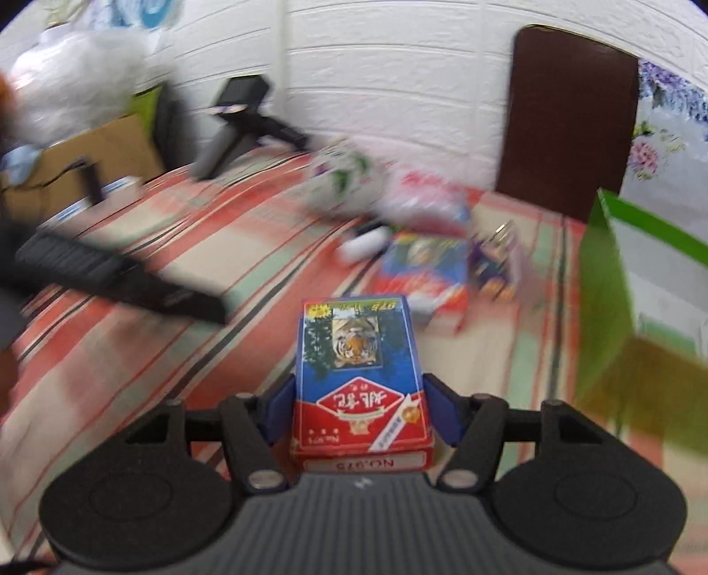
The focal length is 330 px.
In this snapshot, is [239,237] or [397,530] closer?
[397,530]

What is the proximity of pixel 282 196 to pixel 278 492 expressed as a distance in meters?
0.335

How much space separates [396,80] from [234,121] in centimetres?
24.0

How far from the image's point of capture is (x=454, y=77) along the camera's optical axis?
1.149 ft

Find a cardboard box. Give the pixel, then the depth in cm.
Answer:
(127,150), 42.5 cm

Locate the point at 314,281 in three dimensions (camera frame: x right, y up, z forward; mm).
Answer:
(-34, 17, 231)

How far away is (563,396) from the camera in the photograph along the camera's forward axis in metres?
0.155

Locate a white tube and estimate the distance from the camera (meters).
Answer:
(365, 242), 0.251 meters

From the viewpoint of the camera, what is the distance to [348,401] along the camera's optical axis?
12.2 centimetres

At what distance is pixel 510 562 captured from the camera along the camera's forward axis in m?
0.034

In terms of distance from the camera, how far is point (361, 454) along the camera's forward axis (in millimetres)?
108

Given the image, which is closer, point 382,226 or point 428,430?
point 428,430

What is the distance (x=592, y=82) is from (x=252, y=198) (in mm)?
427

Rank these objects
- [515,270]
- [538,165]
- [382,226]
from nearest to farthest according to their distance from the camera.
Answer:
1. [515,270]
2. [382,226]
3. [538,165]

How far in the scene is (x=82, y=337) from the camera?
6.96 inches

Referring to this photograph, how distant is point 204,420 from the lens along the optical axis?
0.080 m

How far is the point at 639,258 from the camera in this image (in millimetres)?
238

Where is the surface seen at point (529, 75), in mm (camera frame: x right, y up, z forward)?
(203, 280, 291)

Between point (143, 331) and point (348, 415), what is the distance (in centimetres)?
16.0
